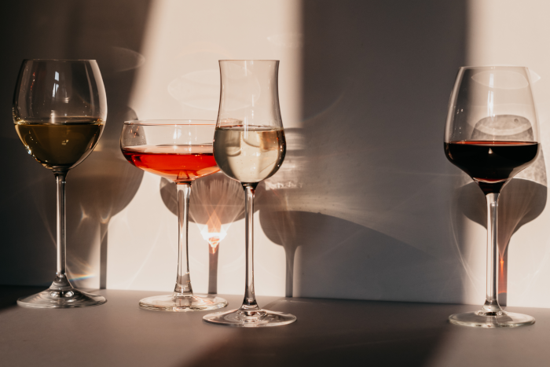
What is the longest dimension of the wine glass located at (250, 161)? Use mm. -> 205 mm.
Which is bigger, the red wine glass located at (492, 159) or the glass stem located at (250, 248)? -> The red wine glass.
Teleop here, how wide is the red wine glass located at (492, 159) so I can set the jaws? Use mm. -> 67 mm.
